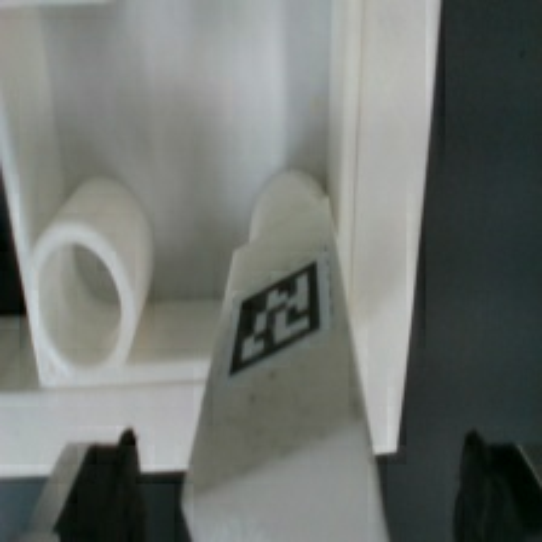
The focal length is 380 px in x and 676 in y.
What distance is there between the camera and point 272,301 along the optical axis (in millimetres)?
94

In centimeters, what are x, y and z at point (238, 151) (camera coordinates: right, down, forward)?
(-1.3, -2.4, 14.0)

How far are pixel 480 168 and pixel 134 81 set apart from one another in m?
0.129

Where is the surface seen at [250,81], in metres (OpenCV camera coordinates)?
(-0.009, -0.037, 0.135)

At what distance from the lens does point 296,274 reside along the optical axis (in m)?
0.098

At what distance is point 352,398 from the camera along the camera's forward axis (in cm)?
6.5

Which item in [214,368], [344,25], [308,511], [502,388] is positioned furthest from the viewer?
[502,388]

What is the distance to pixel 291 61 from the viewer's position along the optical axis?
134mm

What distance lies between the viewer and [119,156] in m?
0.139

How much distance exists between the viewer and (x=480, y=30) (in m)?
0.135

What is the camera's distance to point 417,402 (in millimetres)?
171

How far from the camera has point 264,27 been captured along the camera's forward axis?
0.131 m

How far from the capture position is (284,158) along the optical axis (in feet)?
0.464

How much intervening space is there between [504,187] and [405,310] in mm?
57

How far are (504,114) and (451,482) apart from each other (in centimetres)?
9.9

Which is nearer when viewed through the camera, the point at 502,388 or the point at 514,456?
the point at 514,456

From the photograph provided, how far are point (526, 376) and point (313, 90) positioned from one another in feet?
0.398

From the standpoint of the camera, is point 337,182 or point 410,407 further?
point 410,407

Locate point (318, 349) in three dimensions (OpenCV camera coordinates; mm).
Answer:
(9, 9, 76)

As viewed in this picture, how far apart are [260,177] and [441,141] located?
68 mm

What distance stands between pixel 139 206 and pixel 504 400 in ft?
0.537

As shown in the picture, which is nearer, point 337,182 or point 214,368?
point 214,368

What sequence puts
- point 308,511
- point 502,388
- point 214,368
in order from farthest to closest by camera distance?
point 502,388 → point 214,368 → point 308,511
